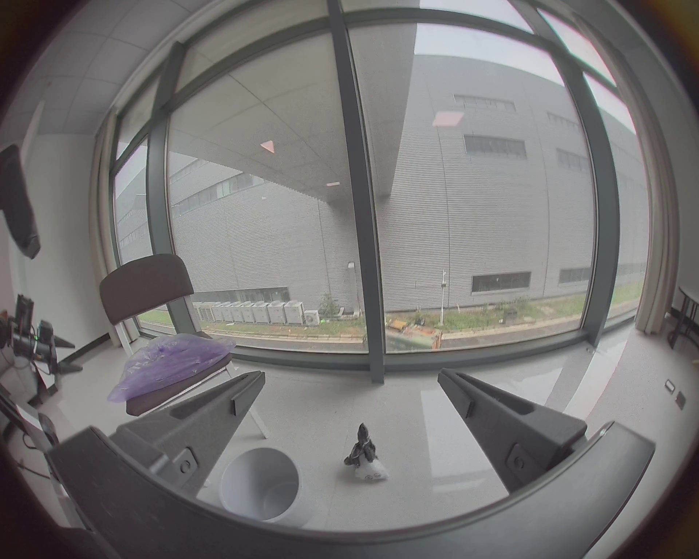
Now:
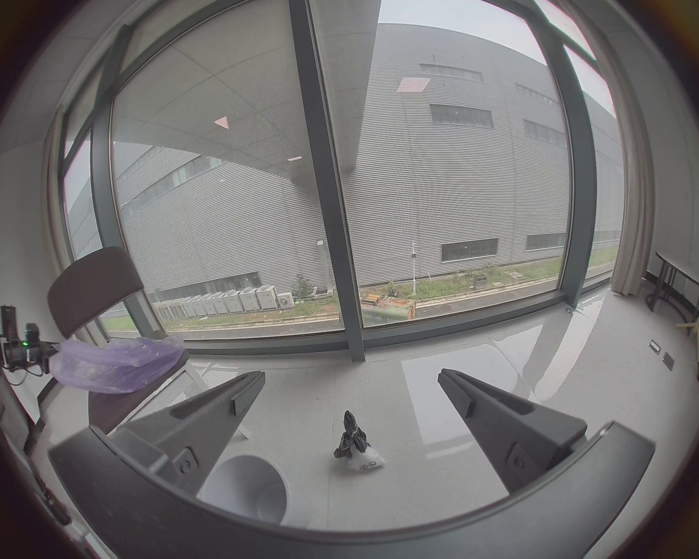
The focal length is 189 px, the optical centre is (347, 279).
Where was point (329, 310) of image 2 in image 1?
[354, 332]
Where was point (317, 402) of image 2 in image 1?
[334, 415]
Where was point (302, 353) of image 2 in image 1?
[326, 370]
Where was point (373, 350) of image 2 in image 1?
[393, 374]
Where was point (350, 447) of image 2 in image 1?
[359, 456]
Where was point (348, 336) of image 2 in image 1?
[370, 357]
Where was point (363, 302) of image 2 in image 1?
[388, 328]
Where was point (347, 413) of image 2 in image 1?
[362, 425]
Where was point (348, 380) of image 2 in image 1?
[365, 399]
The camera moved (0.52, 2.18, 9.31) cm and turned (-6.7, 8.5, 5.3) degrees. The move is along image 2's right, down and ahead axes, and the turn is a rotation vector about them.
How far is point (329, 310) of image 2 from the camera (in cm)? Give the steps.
Match in image 1: (354, 332)
Lens distortion: small
With the camera's turn undone = (354, 332) rotated by (6.7, -8.5, -5.3) degrees = (330, 309)
Parallax in x = 330 - 329 = 1 px, too small to triangulate
Depth by eye ≈ 88.4 cm
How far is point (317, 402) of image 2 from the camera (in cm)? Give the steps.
Match in image 1: (334, 415)
Lens distortion: too large to triangulate
Depth by eye ≈ 65.1 cm
